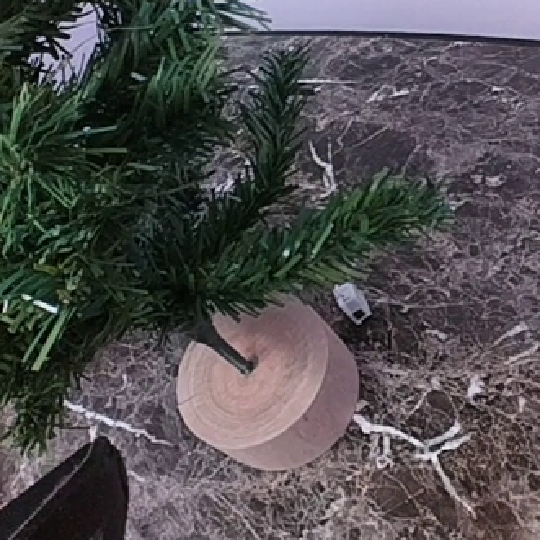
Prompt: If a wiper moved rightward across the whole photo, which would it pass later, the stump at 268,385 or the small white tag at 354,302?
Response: the small white tag

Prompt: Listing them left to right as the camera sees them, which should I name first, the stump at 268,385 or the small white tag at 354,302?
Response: the stump

